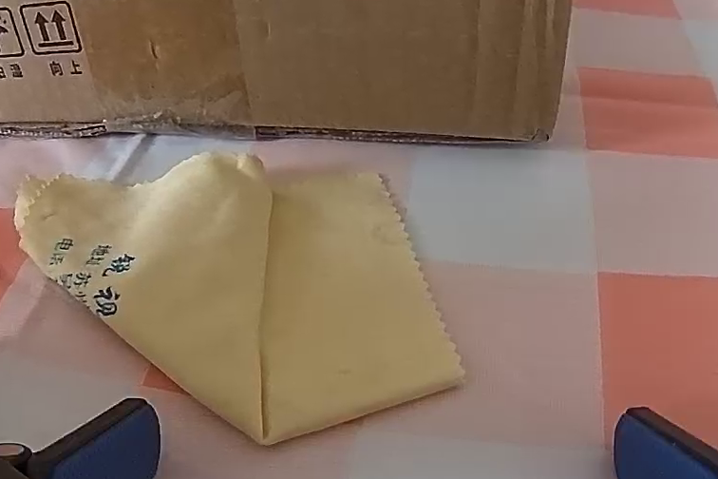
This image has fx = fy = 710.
With the gripper camera view in mind, would the yellow cloth at (x=283, y=304) be narrower than 0.19 metres?
a) Yes b) No
Answer: a
To bring the yellow cloth at (x=283, y=304) to the cardboard box at (x=20, y=12), should the robot move it toward the left or the right side of the image?
a) left b) right
Answer: a
With the yellow cloth at (x=283, y=304) as the fixed target, is the cardboard box at (x=20, y=12) moved down or up in the image?
a) down b) up
Answer: a
